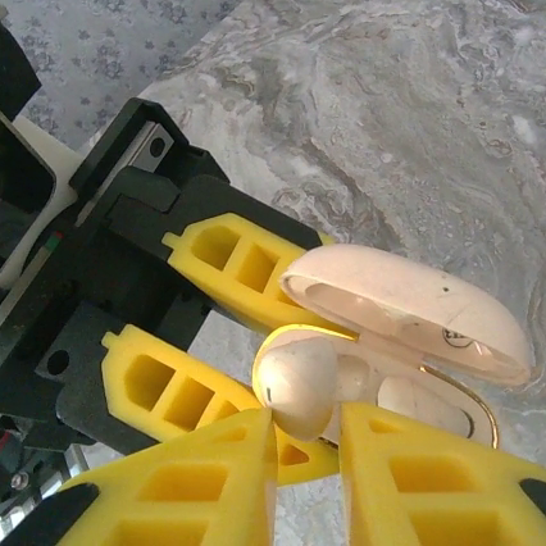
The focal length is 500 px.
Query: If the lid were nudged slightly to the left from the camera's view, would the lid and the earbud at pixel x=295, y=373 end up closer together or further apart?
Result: closer together
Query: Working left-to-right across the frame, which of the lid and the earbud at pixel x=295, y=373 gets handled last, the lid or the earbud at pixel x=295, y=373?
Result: the lid
